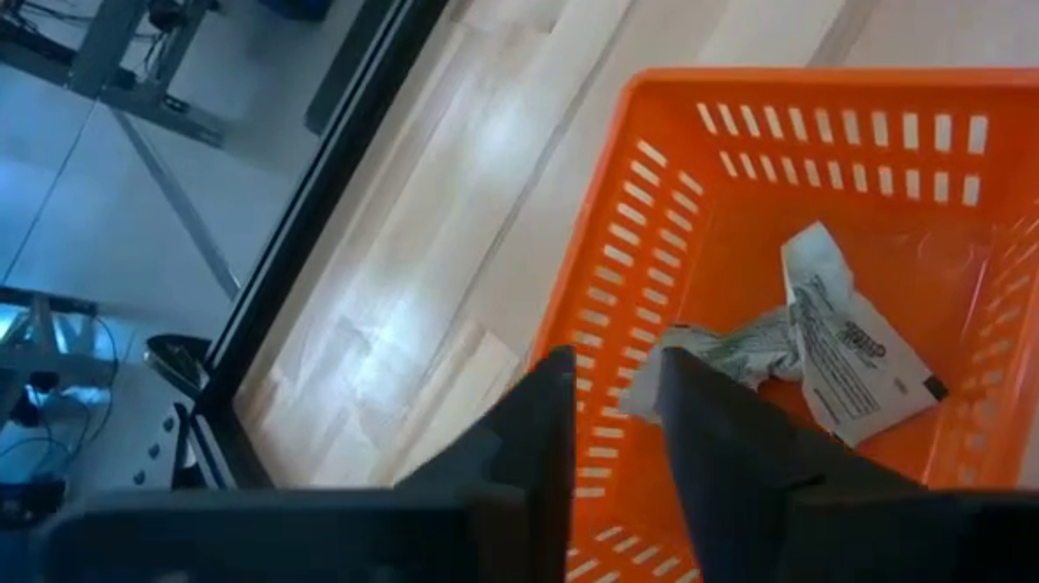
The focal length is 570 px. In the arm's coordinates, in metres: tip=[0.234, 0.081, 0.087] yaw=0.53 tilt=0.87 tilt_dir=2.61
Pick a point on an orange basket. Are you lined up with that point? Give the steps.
Orange basket: pixel (939, 160)
Going straight down, the gripper lands at: (741, 422)
Error right in the picture ≈ 0.067 m
Error up in the picture ≈ 0.058 m
Picture right, in the arm's axes = (cos(yaw), sin(yaw)) = (cos(0.53), sin(0.53)) = (0.863, 0.506)
Picture up, in the arm's axes = (-sin(yaw), cos(yaw)) = (-0.506, 0.863)
Move = error right × picture right + error up × picture up = 0.067 × (0.863, 0.506) + 0.058 × (-0.506, 0.863) = (0.028, 0.084) m
Target = tip + move = (0.234, 0.081) + (0.028, 0.084) = (0.262, 0.165) m
Distance to move = √(0.028² + 0.084²) = 0.089 m
Lined up (within 0.02 m)? 0.089 ≥ 0.02, so no
